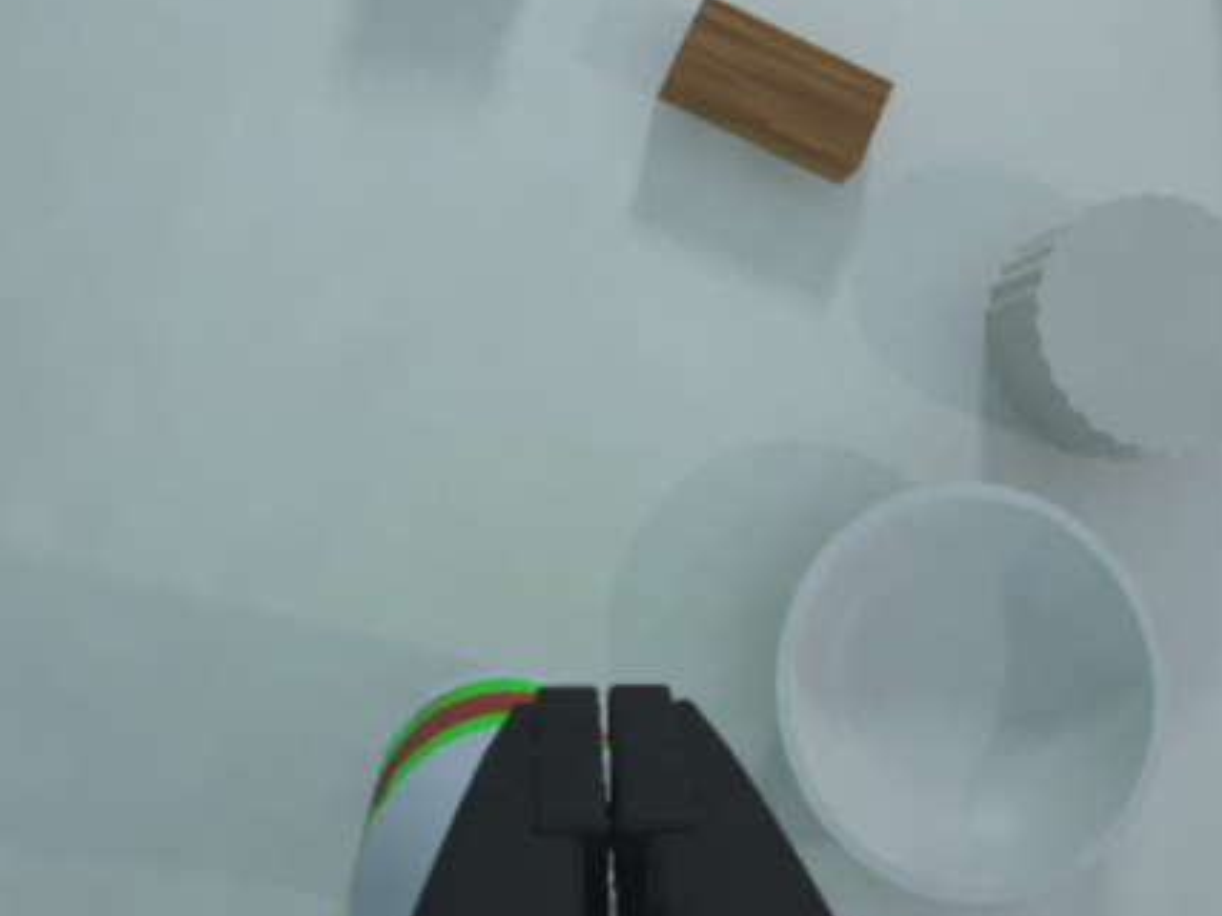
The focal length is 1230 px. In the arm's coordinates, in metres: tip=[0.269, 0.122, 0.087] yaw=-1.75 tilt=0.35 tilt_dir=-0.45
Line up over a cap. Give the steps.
Cap: pixel (1137, 330)
Going straight down, the gripper lands at: (513, 626)
Error right in the picture ≈ 0.134 m
Error up in the picture ≈ 0.061 m
Picture right, in the arm's axes = (cos(yaw), sin(yaw)) = (cos(-1.75), sin(-1.75)) = (-0.178, -0.984)
Picture up, in the arm's axes = (-sin(yaw), cos(yaw)) = (0.984, -0.178)
Move = error right * picture right + error up * picture up = 0.134 * (-0.178, -0.984) + 0.061 * (0.984, -0.178) = (0.036, -0.143) m
Target = tip + move = (0.269, 0.122) + (0.036, -0.143) = (0.305, -0.021) m
Distance to move = sqrt(0.036^2 + (-0.143)^2) = 0.147 m
Already lined up (within 0.02 m)? 0.147 >= 0.02, so no
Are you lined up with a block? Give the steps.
Block: pixel (776, 90)
Going straight down, the gripper lands at: (513, 626)
Error right in the picture ≈ 0.060 m
Error up in the picture ≈ 0.118 m
Picture right, in the arm's axes = (cos(yaw), sin(yaw)) = (cos(-1.75), sin(-1.75)) = (-0.178, -0.984)
Picture up, in the arm's axes = (-sin(yaw), cos(yaw)) = (0.984, -0.178)
Move = error right * picture right + error up * picture up = 0.060 * (-0.178, -0.984) + 0.118 * (0.984, -0.178) = (0.105, -0.080) m
Target = tip + move = (0.269, 0.122) + (0.105, -0.080) = (0.374, 0.042) m
Distance to move = sqrt(0.105^2 + (-0.080)^2) = 0.132 m
Lined up (within 0.02 m)? 0.132 >= 0.02, so no
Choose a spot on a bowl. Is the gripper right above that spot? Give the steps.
Bowl: pixel (971, 694)
Going straight down, the gripper lands at: (513, 626)
Error right in the picture ≈ 0.101 m
Error up in the picture ≈ -0.016 m
Picture right, in the arm's axes = (cos(yaw), sin(yaw)) = (cos(-1.75), sin(-1.75)) = (-0.178, -0.984)
Picture up, in the arm's axes = (-sin(yaw), cos(yaw)) = (0.984, -0.178)
Move = error right * picture right + error up * picture up = 0.101 * (-0.178, -0.984) + (-0.016) * (0.984, -0.178) = (-0.034, -0.097) m
Target = tip + move = (0.269, 0.122) + (-0.034, -0.097) = (0.235, 0.025) m
Distance to move = sqrt((-0.034)^2 + (-0.097)^2) = 0.103 m
Lined up (within 0.02 m)? 0.103 >= 0.02, so no
